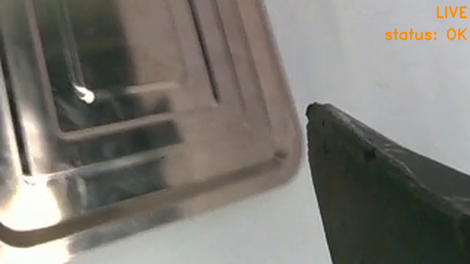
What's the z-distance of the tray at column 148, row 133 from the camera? 374 millimetres.
